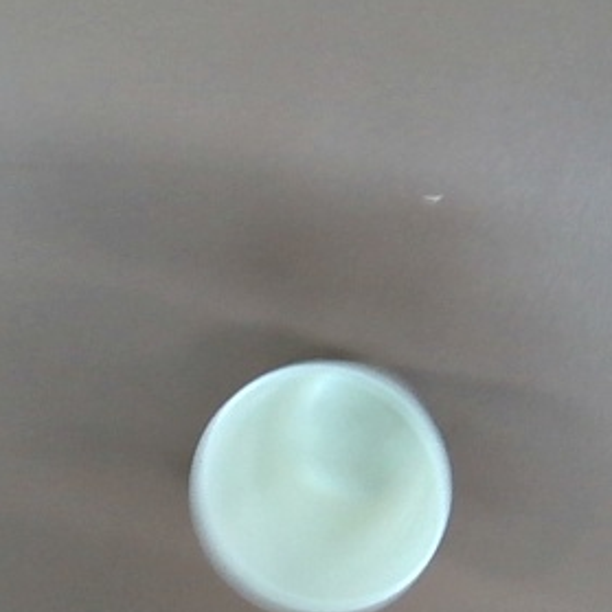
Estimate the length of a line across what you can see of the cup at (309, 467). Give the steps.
Real size ~ 8.3 cm
Edge pixels: (263, 375), (380, 608)
Apparent size = sqrt((380 - 263)**2 + (608 - 375)**2) = 261 px
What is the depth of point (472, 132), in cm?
30.8
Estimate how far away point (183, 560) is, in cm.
35.5
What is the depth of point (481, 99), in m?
0.306
